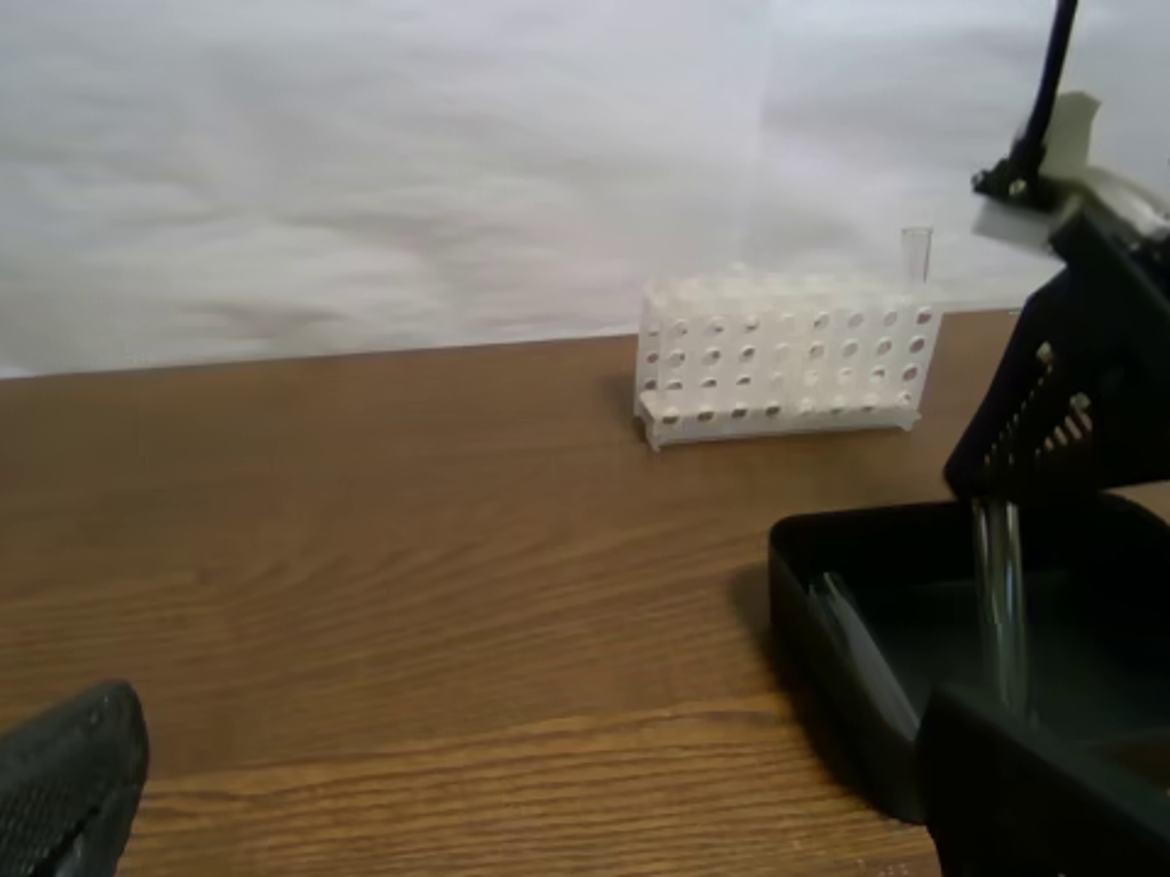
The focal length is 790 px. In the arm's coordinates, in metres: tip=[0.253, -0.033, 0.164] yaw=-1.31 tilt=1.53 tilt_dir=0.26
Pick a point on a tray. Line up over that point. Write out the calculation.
Tray: at (1081, 707)
Spot straight below the gripper: below the picture
Gap right in the picture ≈ 0.218 m
Gap up in the picture ≈ 0.161 m
Picture right, in the arm's axes = (cos(yaw), sin(yaw)) = (cos(-1.31), sin(-1.31)) = (0.258, -0.966)
Picture up, in the arm's axes = (-sin(yaw), cos(yaw)) = (0.966, 0.258)
Move = gap right × picture right + gap up × picture up = 0.218 × (0.258, -0.966) + 0.161 × (0.966, 0.258) = (0.212, -0.169) m
Target = tip + move = (0.253, -0.033) + (0.212, -0.169) = (0.465, -0.202) m
Length of the move = √(0.212² + (-0.169)²) = 0.271 m
Already lined up (within 0.02 m)? 0.271 ≥ 0.02, so no
